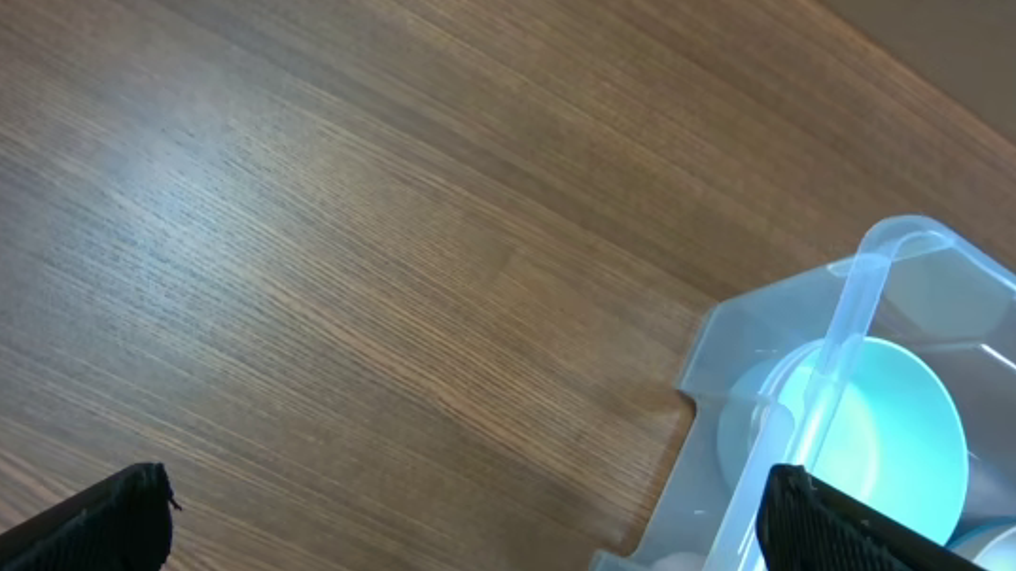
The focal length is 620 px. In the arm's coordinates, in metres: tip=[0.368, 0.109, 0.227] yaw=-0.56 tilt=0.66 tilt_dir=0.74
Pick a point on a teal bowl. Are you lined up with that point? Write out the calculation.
Teal bowl: at (893, 430)
Where the gripper would land if lowered vertically: (372, 417)
Error right in the image ≈ 0.292 m
Error up in the image ≈ -0.006 m
Image right, in the arm's axes = (cos(yaw), sin(yaw)) = (cos(-0.56), sin(-0.56)) = (0.847, -0.531)
Image up, in the arm's axes = (-sin(yaw), cos(yaw)) = (0.531, 0.847)
Move = error right · image right + error up · image up = 0.292 · (0.847, -0.531) + (-0.006) · (0.531, 0.847) = (0.244, -0.160) m
New position = tip + move = (0.368, 0.109) + (0.244, -0.160) = (0.612, -0.051) m
Distance to move = √(0.244² + (-0.160)²) = 0.292 m
Lined up (within 0.02 m)? 0.292 ≥ 0.02, so no
